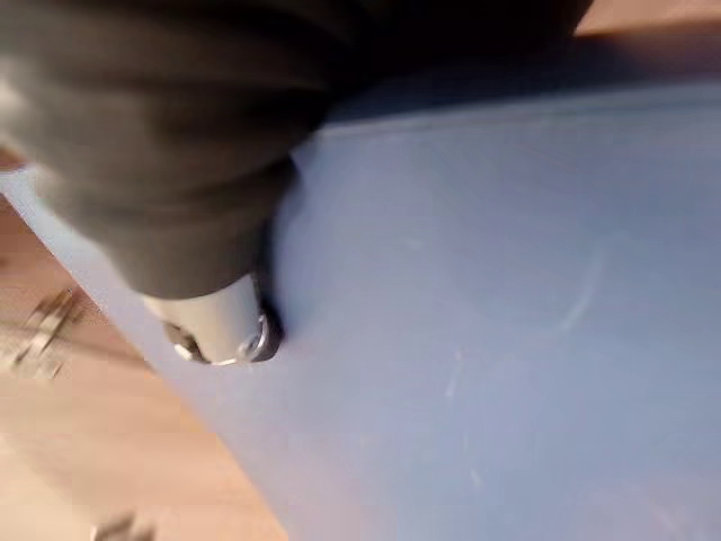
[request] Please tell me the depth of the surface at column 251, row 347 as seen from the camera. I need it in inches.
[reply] 4.0
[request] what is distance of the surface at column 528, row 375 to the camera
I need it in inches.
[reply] 2.8
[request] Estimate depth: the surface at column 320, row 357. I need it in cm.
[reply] 10.3
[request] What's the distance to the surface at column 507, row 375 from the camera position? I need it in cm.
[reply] 7.4
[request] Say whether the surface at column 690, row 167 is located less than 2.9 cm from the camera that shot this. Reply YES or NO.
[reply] NO.
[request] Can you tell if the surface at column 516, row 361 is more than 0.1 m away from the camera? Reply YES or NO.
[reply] NO.
